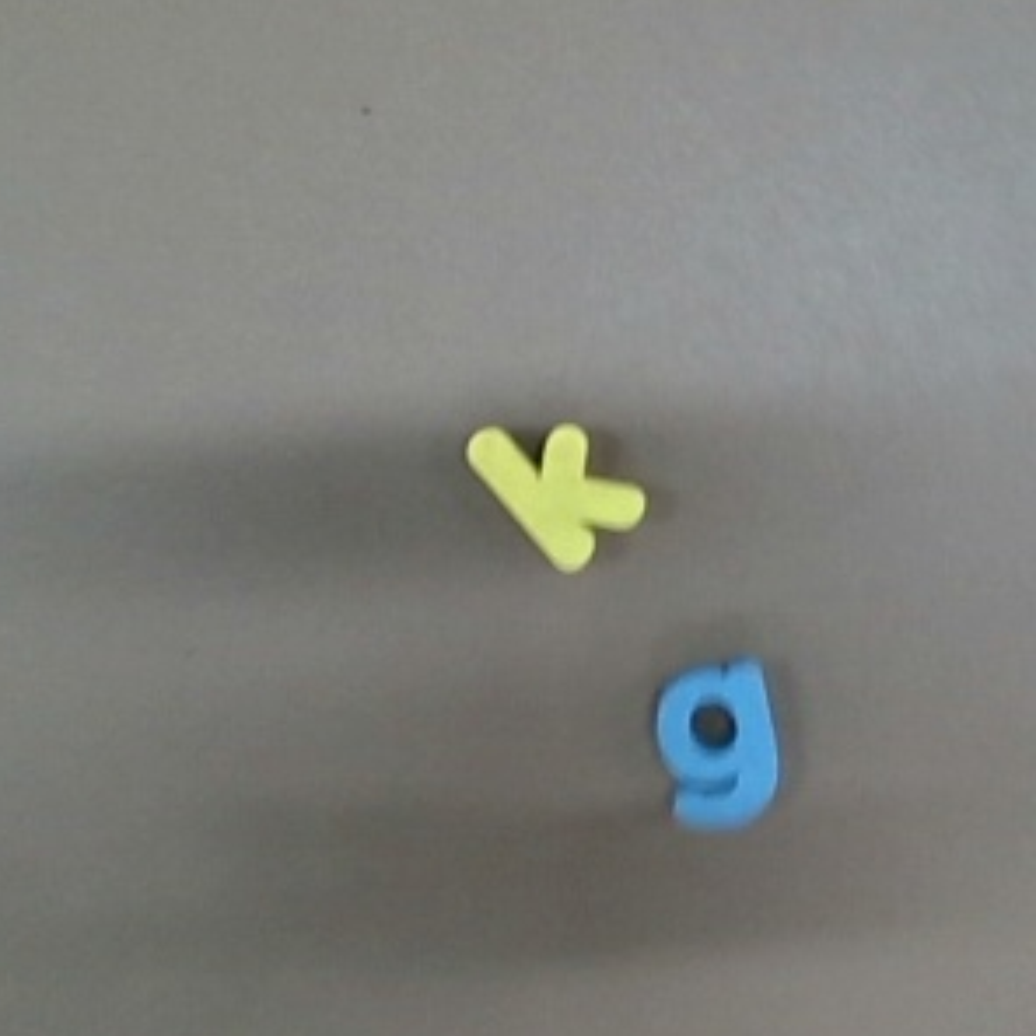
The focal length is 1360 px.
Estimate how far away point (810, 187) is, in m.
0.268
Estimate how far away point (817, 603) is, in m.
0.281
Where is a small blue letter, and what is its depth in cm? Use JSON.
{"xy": [726, 771], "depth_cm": 28.0}
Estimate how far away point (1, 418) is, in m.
0.273
